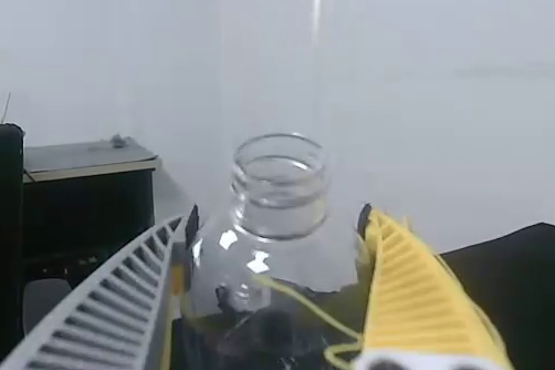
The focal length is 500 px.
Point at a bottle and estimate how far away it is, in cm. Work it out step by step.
Position in the image: (257, 343)
Endpoints: (187, 268), (369, 268)
Apparent size = 369 - 187 = 182 px
Physical size ≈ 4.1 cm
Distance from the camera = focal length · physical size / apparent size = 500 · 4.1 / 182 = 11.3 cm
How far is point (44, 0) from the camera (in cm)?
138.3
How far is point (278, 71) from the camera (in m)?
1.054
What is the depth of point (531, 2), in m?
0.615
